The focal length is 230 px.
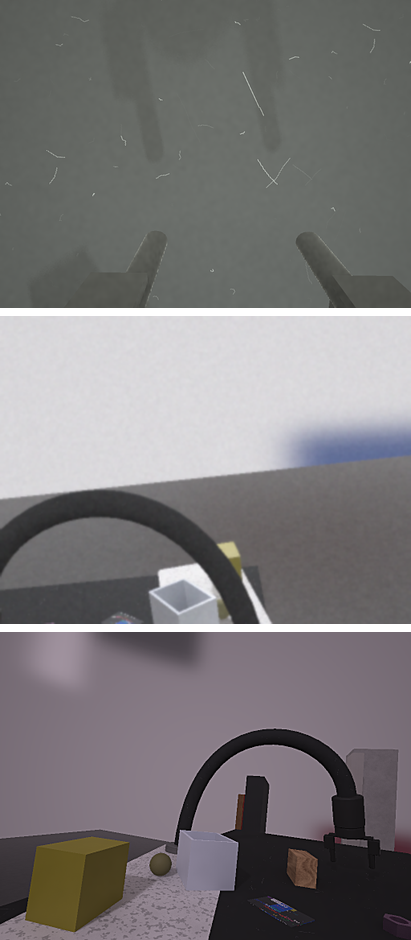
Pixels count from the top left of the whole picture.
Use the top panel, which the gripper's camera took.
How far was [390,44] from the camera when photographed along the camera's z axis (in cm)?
18.3

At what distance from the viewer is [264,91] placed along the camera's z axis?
0.176 meters

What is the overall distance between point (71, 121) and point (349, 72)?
0.218 meters

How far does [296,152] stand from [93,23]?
18.7 centimetres

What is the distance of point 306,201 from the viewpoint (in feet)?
0.549

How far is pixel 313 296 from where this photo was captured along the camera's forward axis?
0.160 meters

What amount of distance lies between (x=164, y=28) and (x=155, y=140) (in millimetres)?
91

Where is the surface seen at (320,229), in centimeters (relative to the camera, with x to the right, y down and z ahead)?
(8.4, 5.5, 16.5)

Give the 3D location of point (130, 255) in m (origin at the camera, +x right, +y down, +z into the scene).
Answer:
(-0.053, 0.072, 0.160)

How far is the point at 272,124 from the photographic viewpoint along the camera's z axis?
0.568 ft

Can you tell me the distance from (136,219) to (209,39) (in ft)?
0.487

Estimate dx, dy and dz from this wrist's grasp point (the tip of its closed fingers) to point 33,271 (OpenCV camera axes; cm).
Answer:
(-13.4, 3.2, 2.7)

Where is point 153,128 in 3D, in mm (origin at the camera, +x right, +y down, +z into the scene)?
(-39, -19, 171)

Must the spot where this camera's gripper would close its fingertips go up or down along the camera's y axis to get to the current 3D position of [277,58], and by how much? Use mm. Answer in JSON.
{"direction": "up", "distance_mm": 124}

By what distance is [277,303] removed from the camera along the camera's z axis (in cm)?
15.9

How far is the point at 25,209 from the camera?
16.2 centimetres

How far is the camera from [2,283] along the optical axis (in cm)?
15.7

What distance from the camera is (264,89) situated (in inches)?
6.93

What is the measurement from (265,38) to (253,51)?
1.5cm

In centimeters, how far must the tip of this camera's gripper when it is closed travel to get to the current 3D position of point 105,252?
9.2

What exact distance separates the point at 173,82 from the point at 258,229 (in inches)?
5.00
